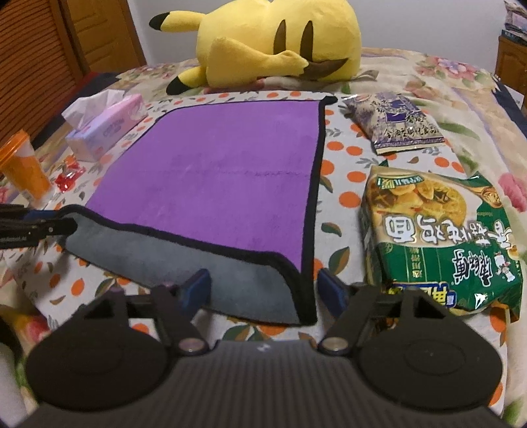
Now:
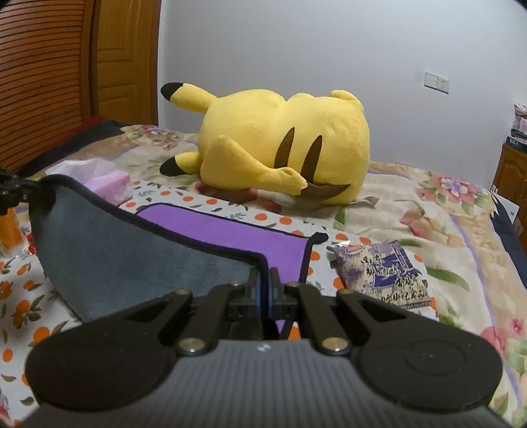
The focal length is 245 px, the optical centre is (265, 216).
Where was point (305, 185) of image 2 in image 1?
[306, 64]
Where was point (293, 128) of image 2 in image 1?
[284, 20]
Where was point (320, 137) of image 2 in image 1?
[310, 22]
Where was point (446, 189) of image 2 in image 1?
[444, 68]
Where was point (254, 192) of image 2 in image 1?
[261, 83]
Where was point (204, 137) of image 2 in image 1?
[202, 46]
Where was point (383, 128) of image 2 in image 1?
[374, 24]
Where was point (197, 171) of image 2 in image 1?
[202, 81]
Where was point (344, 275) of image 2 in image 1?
[358, 119]
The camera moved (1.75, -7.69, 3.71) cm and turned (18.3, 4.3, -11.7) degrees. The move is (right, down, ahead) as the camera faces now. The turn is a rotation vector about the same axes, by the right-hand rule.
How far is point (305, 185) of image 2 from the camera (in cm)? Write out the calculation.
In image 1: (306, 64)
Lens distortion: too large to triangulate
Depth: about 43.1 cm
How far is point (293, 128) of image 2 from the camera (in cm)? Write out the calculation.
In image 1: (284, 20)
Lens distortion: too large to triangulate
Depth: about 44.1 cm
